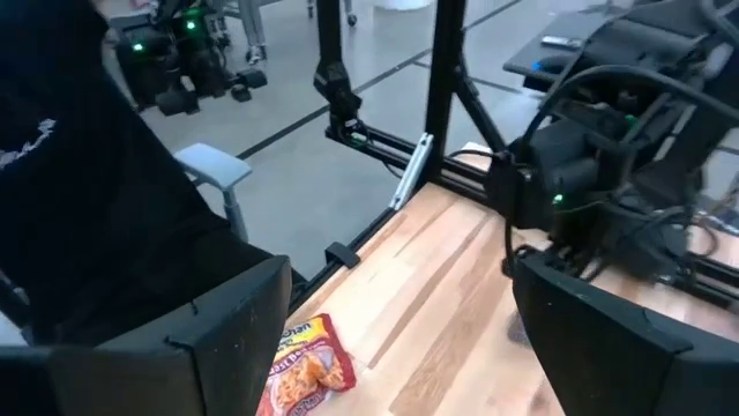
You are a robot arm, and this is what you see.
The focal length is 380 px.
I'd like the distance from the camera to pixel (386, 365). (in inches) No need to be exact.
19 in
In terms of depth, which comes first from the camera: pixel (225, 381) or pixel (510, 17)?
pixel (225, 381)
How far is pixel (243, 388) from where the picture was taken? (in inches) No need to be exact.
3 in
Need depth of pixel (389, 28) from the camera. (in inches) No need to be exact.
155 in
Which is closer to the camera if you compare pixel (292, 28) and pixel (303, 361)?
pixel (303, 361)
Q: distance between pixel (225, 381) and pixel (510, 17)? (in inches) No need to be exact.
194 in
